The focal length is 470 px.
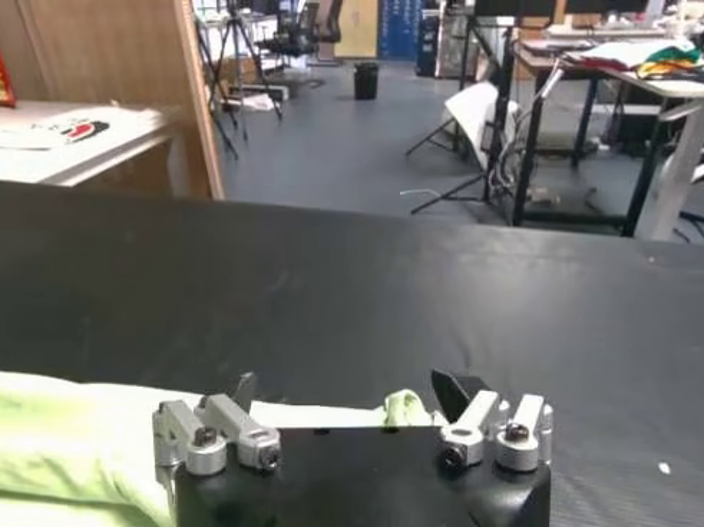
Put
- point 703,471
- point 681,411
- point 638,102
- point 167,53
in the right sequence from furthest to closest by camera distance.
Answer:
1. point 638,102
2. point 167,53
3. point 681,411
4. point 703,471

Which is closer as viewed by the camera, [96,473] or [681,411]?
[96,473]

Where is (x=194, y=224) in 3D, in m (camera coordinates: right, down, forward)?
(-0.203, -0.051, 0.596)

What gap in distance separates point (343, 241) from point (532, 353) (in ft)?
0.808

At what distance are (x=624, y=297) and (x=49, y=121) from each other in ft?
3.839

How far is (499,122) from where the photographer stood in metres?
2.192

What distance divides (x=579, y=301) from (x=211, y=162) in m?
0.956

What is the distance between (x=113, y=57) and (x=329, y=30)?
6322mm

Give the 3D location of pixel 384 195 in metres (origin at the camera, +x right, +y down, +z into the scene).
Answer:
(0.193, -0.405, 2.843)

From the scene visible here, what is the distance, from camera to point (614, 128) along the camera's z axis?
361.8cm

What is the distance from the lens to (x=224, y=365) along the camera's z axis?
0.373 metres

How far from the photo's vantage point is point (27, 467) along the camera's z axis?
267 mm

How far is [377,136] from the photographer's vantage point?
12.894 ft

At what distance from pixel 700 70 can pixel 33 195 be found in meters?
1.684

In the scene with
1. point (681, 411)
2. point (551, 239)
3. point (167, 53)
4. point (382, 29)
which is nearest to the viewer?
point (681, 411)

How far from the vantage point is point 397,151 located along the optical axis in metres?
3.609

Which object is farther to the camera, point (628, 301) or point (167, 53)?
point (167, 53)

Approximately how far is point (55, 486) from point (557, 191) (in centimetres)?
298.7

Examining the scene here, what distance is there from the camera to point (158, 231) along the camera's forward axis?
1.904 ft

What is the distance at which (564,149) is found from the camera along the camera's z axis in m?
3.393

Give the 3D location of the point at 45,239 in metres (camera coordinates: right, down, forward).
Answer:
(-0.381, -0.029, 0.559)

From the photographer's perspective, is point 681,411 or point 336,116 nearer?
point 681,411

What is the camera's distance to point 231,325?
419mm
